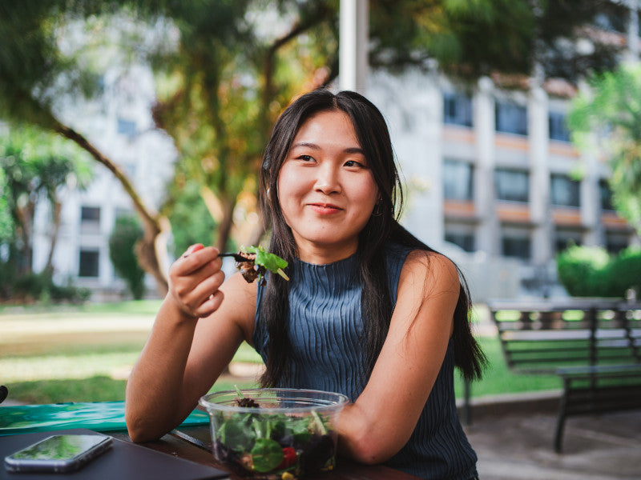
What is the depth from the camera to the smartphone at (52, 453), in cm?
68.2
